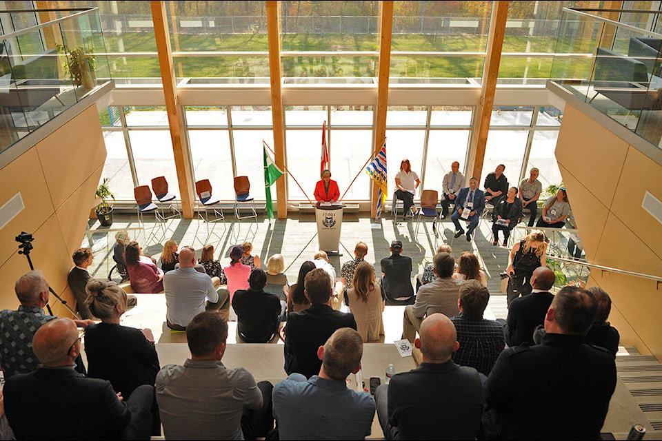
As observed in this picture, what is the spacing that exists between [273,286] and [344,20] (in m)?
5.16

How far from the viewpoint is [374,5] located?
880 centimetres

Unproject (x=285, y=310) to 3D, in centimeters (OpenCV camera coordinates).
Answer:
(-52, 103, 549)

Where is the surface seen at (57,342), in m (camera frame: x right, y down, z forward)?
(-1.43, 0.64, 2.50)

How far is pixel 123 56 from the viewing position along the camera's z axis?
29.9 ft

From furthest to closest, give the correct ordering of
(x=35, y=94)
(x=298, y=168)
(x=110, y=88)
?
(x=298, y=168) → (x=110, y=88) → (x=35, y=94)

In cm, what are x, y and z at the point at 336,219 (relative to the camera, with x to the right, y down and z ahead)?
(9, -2, 803)

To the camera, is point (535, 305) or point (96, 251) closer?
point (535, 305)

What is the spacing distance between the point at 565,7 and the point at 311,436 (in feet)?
27.7

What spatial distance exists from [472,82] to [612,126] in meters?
3.71

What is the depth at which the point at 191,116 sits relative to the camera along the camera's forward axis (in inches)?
380

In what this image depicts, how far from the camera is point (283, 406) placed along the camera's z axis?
8.33ft

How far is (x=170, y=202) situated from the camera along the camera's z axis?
10.0 m

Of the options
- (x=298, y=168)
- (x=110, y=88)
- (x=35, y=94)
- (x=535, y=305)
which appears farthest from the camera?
(x=298, y=168)

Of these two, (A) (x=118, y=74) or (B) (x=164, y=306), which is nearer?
(B) (x=164, y=306)

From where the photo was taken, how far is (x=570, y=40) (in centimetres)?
754

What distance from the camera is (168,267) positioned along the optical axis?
627cm

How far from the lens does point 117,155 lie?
1000cm

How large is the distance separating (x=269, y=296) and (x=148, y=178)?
659 cm

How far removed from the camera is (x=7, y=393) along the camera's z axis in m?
2.47

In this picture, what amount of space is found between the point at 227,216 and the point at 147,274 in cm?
378

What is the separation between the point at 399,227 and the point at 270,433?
6906 mm
